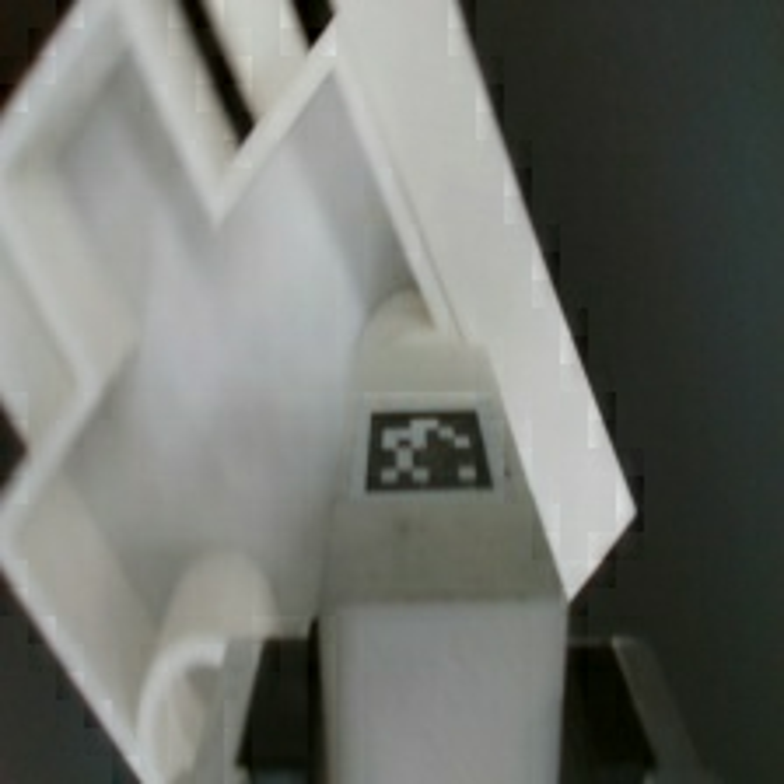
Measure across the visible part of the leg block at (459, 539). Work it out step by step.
Real size ≈ 2.8 cm
Opposite edges: (334, 539), (544, 539)
Size in pixels = 544 − 334 = 210 px
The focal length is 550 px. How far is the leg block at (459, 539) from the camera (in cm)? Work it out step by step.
Depth = focal length × real size / size in pixels = 550 × 2.8 / 210 = 7.3 cm
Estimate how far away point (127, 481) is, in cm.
15.5
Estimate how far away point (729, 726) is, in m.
0.190
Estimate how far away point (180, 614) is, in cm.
14.5
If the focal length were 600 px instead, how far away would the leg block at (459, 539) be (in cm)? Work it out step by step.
Depth = focal length × real size / size in pixels = 600 × 2.8 / 210 = 8.0 cm
